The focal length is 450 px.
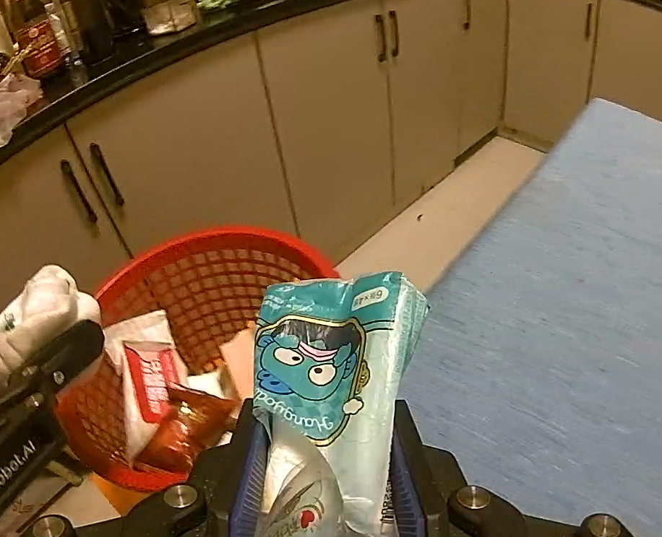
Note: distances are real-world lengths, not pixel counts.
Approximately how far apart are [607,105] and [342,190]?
30.60 inches

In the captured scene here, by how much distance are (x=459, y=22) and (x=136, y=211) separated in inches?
43.20

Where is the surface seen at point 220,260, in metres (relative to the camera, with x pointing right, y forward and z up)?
(-0.087, 0.343, 0.007)

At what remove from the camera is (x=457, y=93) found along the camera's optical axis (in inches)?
53.87

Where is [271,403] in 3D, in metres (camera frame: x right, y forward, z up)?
(-0.015, 0.108, -0.034)

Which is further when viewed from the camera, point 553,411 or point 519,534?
point 553,411

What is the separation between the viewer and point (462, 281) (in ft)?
0.90

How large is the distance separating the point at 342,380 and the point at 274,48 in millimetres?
838

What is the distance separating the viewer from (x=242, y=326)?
382mm

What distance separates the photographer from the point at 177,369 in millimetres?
299

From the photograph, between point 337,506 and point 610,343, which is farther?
point 610,343

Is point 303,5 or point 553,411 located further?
point 303,5

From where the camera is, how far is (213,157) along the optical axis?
0.81 m

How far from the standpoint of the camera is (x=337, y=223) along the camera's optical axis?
1214mm

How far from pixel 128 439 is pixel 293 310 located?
194mm

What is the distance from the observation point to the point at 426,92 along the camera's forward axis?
1.23 metres

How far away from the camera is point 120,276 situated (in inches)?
12.29

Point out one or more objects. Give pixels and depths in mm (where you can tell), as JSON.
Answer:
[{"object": "sock", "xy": [33, 319], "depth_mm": 148}, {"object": "red mesh basket", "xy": [214, 268]}, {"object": "teal tissue packet", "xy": [329, 369], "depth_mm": 109}]
